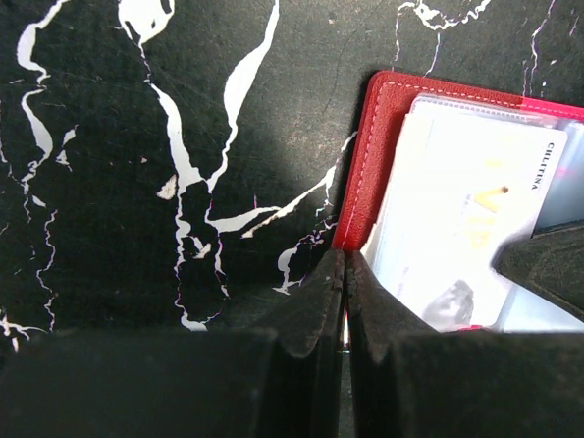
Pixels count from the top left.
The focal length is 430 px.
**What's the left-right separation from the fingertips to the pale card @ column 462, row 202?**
right 4.2 cm

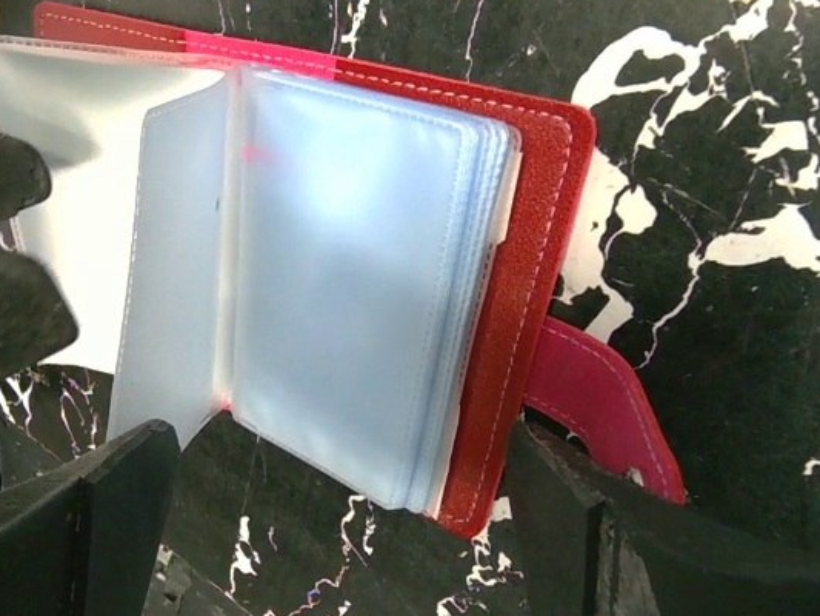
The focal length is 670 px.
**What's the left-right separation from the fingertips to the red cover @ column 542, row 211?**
right 4.1 cm

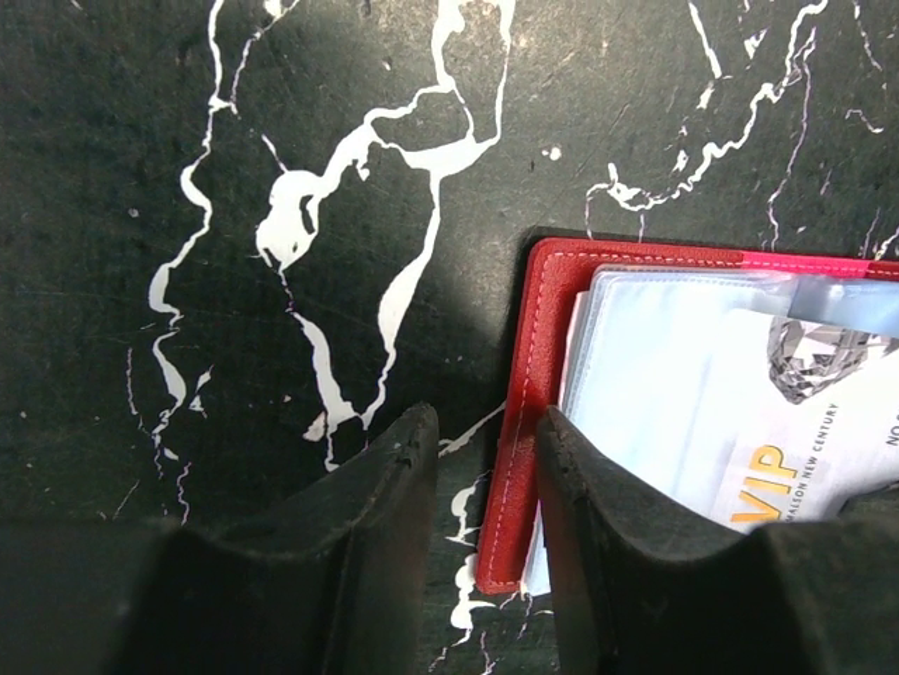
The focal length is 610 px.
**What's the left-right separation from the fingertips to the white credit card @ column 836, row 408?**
right 8.9 cm

